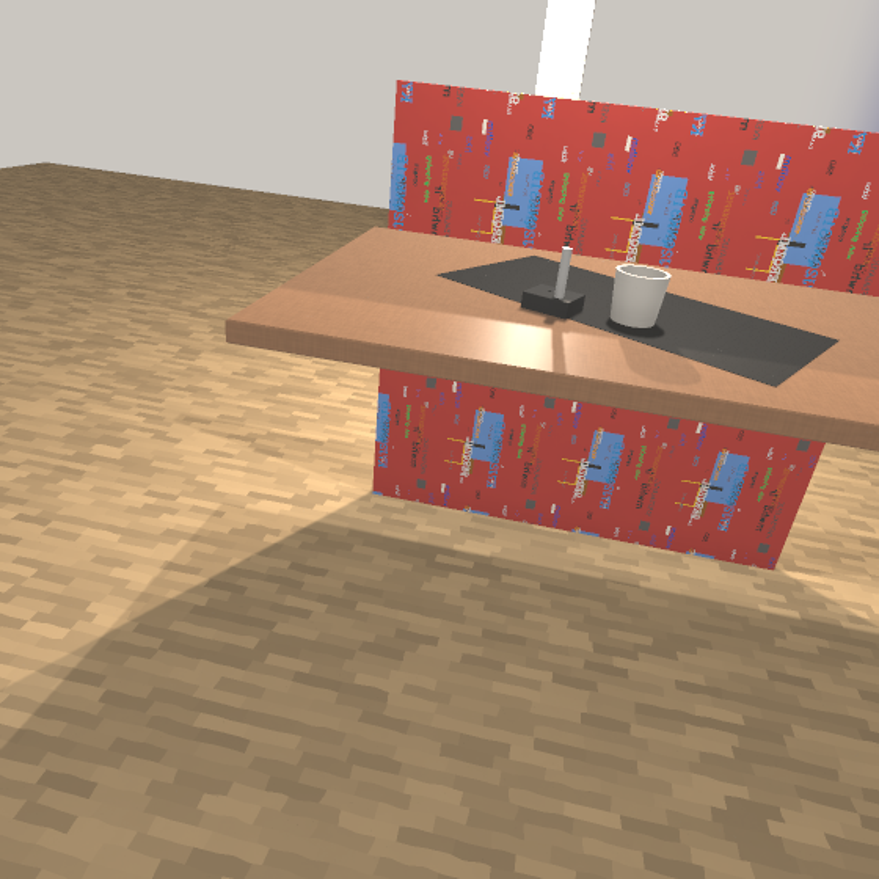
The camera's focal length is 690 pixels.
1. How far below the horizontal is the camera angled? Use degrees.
28
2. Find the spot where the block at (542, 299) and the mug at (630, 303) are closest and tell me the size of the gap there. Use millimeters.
37
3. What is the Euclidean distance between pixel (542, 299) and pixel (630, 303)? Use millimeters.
115
